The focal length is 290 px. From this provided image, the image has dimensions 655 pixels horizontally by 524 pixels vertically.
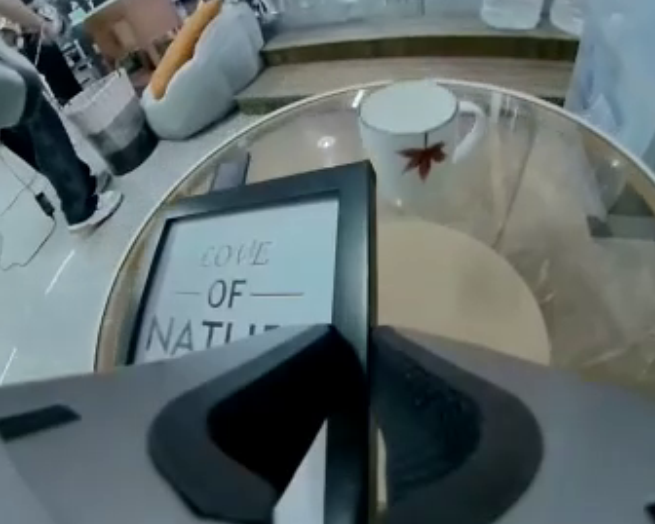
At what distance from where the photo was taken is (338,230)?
12.8cm

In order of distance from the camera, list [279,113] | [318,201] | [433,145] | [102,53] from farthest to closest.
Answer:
[102,53] → [279,113] → [433,145] → [318,201]

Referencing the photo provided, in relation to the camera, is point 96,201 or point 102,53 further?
point 102,53

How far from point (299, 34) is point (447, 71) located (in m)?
0.875

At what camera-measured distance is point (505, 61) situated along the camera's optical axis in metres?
0.863

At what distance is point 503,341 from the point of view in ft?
1.320

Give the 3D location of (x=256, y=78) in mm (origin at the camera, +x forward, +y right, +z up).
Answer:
(1282, -391, 909)

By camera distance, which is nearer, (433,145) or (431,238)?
(433,145)

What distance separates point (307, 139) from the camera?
1.358ft

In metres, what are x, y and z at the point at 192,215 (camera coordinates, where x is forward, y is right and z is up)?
(0.161, -0.078, 0.024)

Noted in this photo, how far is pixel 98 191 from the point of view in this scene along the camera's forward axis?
124.6 cm

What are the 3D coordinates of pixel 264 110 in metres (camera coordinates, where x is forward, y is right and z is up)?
(1.220, -0.312, 0.688)

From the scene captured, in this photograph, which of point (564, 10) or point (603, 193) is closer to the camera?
point (603, 193)

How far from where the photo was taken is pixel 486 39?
85.1 centimetres

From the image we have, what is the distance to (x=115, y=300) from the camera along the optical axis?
0.309 m

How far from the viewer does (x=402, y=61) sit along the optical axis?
3.379 ft

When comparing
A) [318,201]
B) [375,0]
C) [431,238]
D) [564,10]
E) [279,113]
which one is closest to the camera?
[318,201]

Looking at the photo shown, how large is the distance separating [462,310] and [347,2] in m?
1.646

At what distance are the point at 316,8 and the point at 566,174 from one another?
1.660 meters

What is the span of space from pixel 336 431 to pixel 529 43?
140.4 cm

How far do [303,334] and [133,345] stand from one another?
112mm

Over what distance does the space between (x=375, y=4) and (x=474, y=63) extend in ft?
2.282

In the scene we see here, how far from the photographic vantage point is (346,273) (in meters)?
0.123
